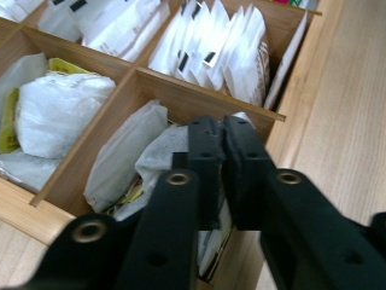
From the lens, the point at <276, 147> is about 100 mm away.
The tea sachet at pixel <124, 153> lies at roughly 122 mm from the camera.
The point at <378, 56> has a depth from the camera of 217 mm.
Taking depth into account, the point at <58, 268> and the tea sachet at pixel <124, 153> are 74 mm apart.
Measured from the camera, the point at <58, 268> is 51 mm away.
